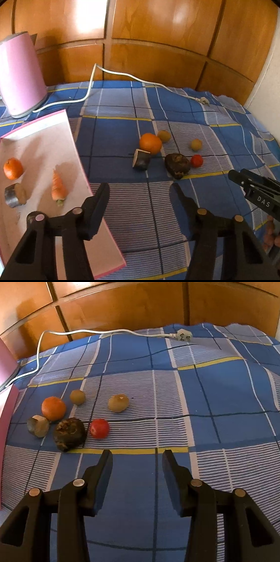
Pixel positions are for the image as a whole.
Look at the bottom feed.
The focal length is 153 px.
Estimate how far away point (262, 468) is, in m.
0.12
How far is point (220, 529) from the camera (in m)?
0.10
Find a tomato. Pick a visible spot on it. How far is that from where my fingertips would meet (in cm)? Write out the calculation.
Where the fingertips would meet: pixel (138, 454), depth ~ 12.9 cm
Tomato: pixel (99, 428), depth ~ 18.0 cm
Ahead = object depth - fingertip depth = 18.0 - 12.9 = 5.1 cm
Right of the fingertips ~ -4.6 cm
Down from the fingertips ~ -1.8 cm
Distance = sqrt(ahead**2 + right**2 + down**2) = sqrt(5.1**2 + (-4.6)**2 + (-1.8)**2) = 7.1 cm
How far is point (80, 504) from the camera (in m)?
0.06
